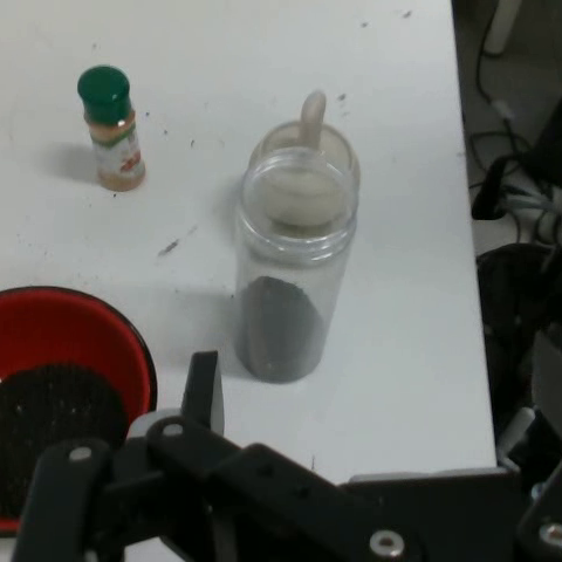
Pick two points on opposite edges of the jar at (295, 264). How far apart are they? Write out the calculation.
Real size ≈ 5.8 cm
Edge pixels: (238, 260), (344, 269)
Size in pixels = √((344 - 238)² + (269 - 260)²) = 106 px
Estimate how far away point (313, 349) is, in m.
0.462
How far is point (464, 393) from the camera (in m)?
0.496
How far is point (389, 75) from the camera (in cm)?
65.5
